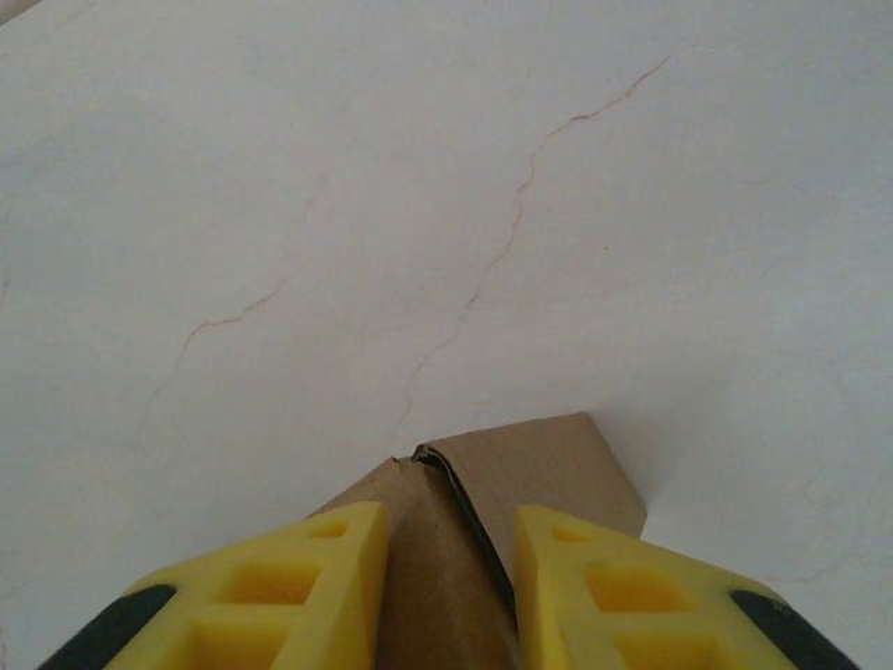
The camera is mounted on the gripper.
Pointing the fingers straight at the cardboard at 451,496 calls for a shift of 0.0 cm left and 0.1 cm up.
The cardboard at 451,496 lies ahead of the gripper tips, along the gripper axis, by 0.7 cm.
